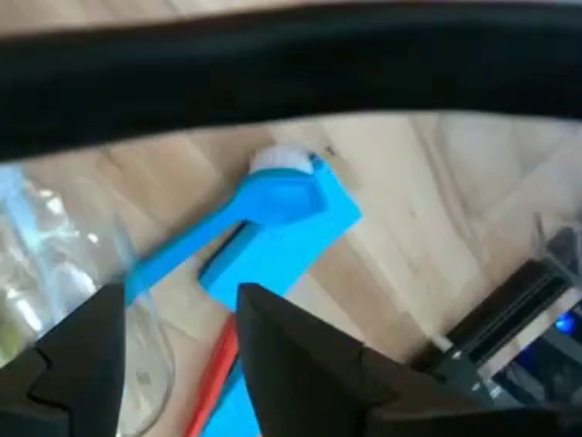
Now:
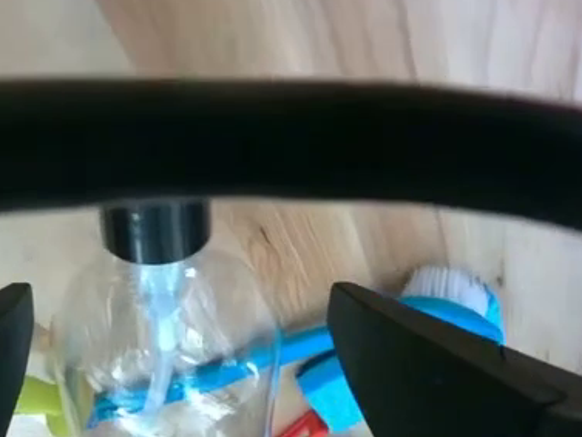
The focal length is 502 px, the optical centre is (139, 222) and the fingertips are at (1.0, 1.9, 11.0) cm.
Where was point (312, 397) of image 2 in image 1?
[214, 287]
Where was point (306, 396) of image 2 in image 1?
[209, 290]
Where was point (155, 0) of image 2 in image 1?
out of view
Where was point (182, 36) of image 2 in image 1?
out of view
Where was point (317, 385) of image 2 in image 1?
[218, 274]
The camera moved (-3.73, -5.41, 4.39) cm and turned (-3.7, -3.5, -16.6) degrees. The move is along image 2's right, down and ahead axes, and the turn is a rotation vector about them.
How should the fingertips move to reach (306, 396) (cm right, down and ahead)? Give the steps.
In image 1: (209, 290)
Lens distortion: small
With the camera's turn undone = (209, 290) rotated by (3.7, 3.5, 16.6) degrees = (222, 280)
Disparity in y = 280 - 396 = -116 px
Pixels from centre = 280 - 222 = 58 px
Depth = (focal length * move down - pixels from centre * move ahead) / disparity = (502 * (-5.41) - 58 * 4.39) / (-116) = (-2715.82 - 254.62) / (-116) = -2970.44 / (-116) = 25.6 cm
Right of the camera = (x - centre x) * depth / focal length = (306 - 139) * 25.6 / 502 = 8.5 cm
Down from the camera = (y - centre y) * depth / focal length = (396 - 222) * 25.6 / 502 = 8.9 cm
Offset = (right, down, depth) - fingertips = (8.5, 8.9, 25.6) - (1.0, 1.9, 11.0) = (7.5, 7.0, 14.6) cm
Between the fingers? no
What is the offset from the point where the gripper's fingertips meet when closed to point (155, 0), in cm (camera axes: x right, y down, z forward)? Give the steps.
In image 1: out of view, so can't triangulate
Depth ≈ 13.4 cm
Right of the camera = (x - centre x) * depth / focal length = (155 - 139) * 13.4 / 502 = 0.4 cm
Down from the camera = (y - centre y) * depth / focal length = (0 - 222) * 13.4 / 502 = -5.9 cm
Offset = (right, down, depth) - fingertips = (0.4, -5.9, 13.4) - (1.0, 1.9, 11.0) = (-0.6, -7.8, 2.4) cm
Between the fingers? no
